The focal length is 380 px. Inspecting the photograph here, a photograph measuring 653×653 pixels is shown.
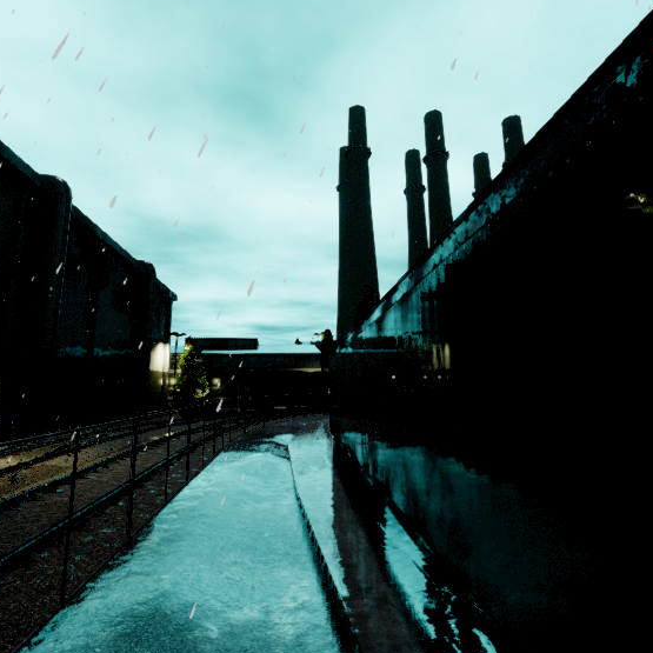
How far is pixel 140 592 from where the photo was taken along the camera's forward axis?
16.5ft

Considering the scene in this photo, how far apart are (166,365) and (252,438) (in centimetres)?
3444

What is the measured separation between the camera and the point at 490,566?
2.46 meters

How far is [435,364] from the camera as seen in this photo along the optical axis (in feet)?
11.1

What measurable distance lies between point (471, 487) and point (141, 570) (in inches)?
212

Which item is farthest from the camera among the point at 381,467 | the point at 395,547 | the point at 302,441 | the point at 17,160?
the point at 17,160

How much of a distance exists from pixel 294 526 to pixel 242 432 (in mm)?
15259

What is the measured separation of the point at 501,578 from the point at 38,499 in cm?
1028

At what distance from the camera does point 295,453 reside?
14.6 meters

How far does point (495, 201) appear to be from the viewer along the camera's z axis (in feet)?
7.59

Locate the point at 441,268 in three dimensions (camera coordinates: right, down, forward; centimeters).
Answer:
(98, -49, 322)

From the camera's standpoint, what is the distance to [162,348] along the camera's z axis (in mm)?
50020

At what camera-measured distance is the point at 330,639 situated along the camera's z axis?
4.55m

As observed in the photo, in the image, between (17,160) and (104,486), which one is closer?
(104,486)

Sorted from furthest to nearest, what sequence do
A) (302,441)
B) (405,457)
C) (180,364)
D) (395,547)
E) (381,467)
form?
1. (180,364)
2. (302,441)
3. (395,547)
4. (381,467)
5. (405,457)

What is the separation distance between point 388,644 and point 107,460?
1202 centimetres

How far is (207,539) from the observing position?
693 cm

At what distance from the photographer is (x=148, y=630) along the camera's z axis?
4346 millimetres

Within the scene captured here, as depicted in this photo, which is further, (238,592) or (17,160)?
(17,160)

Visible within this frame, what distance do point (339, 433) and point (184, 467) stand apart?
5.38 meters

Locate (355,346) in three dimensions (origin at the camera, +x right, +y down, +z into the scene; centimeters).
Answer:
(61, 43, 789)

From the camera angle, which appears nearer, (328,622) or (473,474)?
(473,474)

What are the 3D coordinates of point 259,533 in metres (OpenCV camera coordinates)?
(-1.40, 4.31, 7.86)
